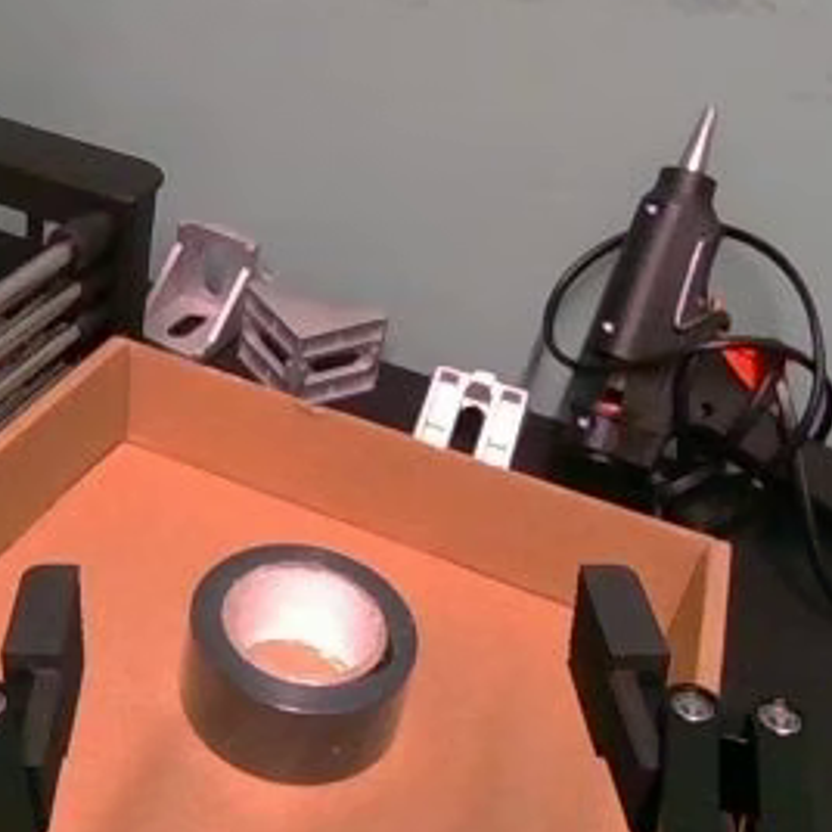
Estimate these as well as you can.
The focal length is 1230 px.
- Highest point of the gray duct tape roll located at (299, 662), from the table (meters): 0.024
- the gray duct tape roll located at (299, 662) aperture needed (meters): 0.053
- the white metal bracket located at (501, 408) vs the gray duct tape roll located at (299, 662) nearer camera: gray duct tape roll
